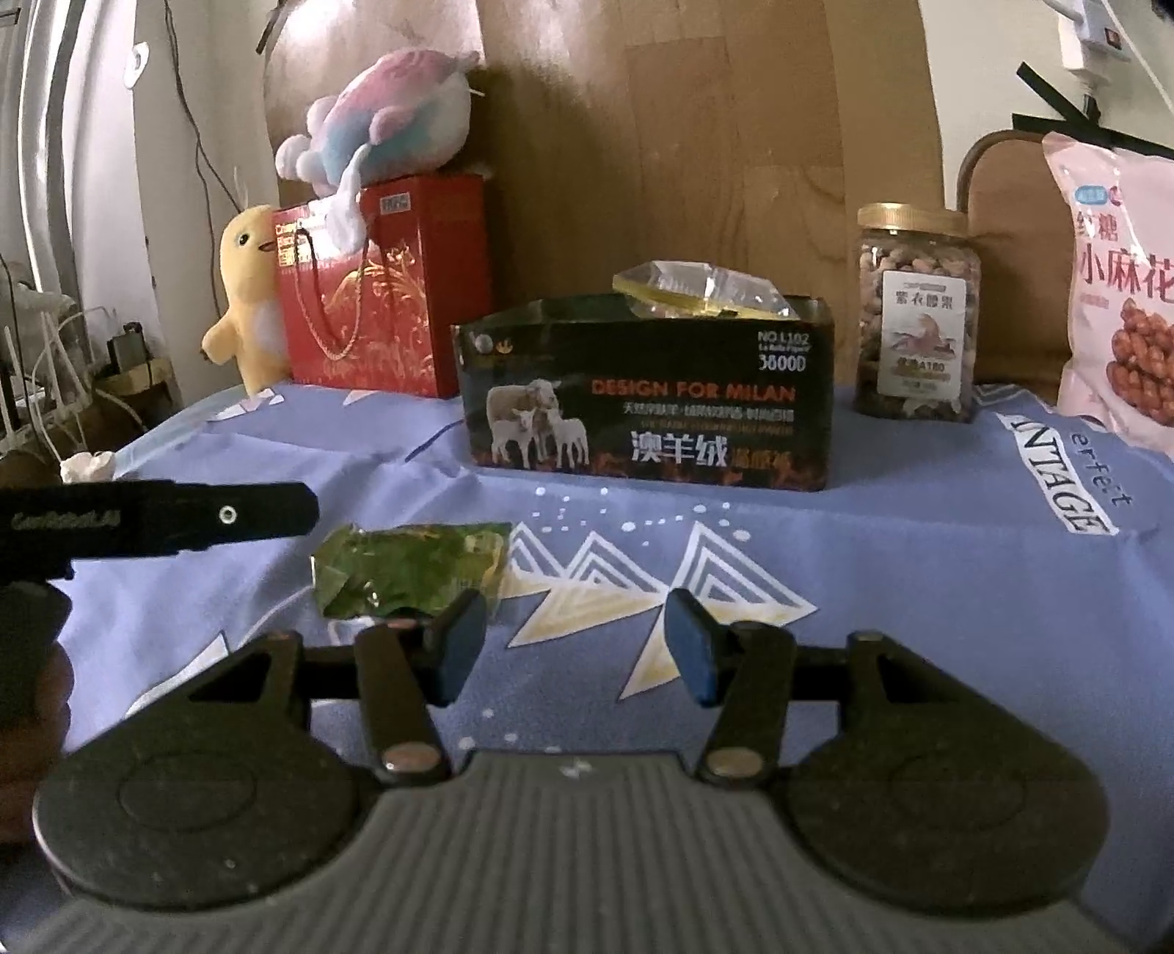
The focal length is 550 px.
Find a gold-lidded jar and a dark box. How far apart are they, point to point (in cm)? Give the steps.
Gold-lidded jar: at (919, 263), depth ≈ 29.1 cm
Dark box: at (577, 385), depth ≈ 27.2 cm
Offset across the image ≈ 24.7 cm
Depth offset = 29.1 - 27.2 = 1.9 cm
Straight-line distance = √(offset across the image² + depth offset²) = √(24.7² + 1.9²) = 24.8 cm
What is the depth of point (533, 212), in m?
0.476
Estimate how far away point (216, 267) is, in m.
0.638
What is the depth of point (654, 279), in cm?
24.8
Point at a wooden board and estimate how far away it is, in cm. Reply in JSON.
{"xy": [731, 133], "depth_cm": 37.5}
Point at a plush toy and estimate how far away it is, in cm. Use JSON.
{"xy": [250, 332], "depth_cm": 51.0}
